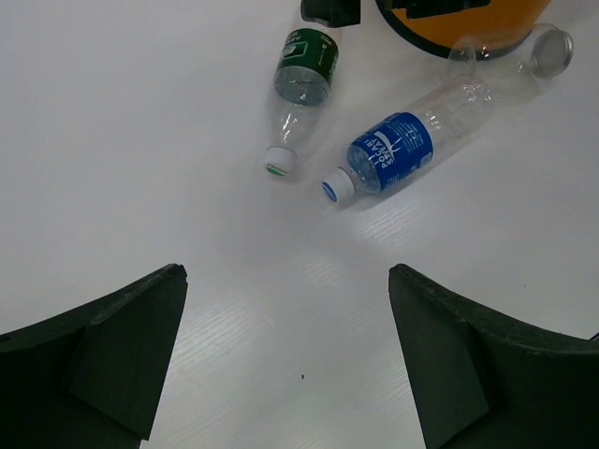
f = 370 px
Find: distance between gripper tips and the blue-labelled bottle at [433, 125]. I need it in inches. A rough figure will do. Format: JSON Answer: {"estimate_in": 11}
